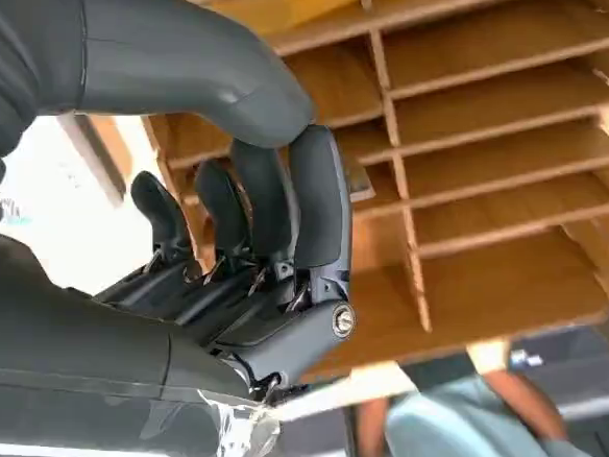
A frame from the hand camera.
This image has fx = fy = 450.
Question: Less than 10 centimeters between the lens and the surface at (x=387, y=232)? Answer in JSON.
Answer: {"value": false}

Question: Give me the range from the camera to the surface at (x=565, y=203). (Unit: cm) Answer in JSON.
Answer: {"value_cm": 22.1}

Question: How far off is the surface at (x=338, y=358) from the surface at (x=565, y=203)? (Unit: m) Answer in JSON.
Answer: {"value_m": 0.147}

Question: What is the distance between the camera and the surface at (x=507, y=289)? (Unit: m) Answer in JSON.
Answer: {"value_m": 0.256}

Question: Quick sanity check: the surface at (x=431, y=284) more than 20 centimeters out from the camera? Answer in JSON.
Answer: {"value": true}

